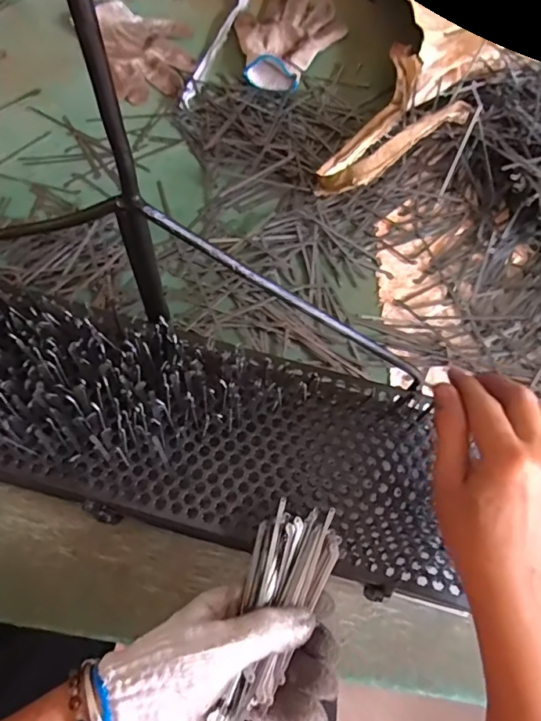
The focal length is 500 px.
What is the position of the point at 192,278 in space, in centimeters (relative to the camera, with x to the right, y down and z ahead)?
(-8.3, -8.7, 53.4)

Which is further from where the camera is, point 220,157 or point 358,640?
point 220,157

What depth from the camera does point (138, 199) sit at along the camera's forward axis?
27.9 centimetres

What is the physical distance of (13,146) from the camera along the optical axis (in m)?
0.596

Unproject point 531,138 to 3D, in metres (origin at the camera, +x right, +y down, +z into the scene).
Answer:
(0.289, -0.246, 0.564)

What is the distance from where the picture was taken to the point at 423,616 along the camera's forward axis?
1.356ft

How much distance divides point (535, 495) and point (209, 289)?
35.5 cm

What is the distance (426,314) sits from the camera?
530mm

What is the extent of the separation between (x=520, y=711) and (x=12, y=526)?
0.380 meters

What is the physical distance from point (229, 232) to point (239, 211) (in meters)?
0.033

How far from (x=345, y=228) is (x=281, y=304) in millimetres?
123

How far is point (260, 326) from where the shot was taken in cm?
50.9

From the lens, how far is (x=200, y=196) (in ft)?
1.901

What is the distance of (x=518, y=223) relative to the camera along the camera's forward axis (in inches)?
22.30

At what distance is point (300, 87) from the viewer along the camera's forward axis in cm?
63.7

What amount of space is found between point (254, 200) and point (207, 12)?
328 mm

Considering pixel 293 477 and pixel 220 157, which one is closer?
pixel 293 477

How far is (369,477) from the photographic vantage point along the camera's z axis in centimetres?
39.0

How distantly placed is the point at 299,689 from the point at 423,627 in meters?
0.149

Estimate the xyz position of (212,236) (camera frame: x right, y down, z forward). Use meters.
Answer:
(-0.064, -0.136, 0.551)

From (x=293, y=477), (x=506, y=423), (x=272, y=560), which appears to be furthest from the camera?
(x=293, y=477)

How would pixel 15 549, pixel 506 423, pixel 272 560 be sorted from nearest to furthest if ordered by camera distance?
pixel 506 423 < pixel 272 560 < pixel 15 549
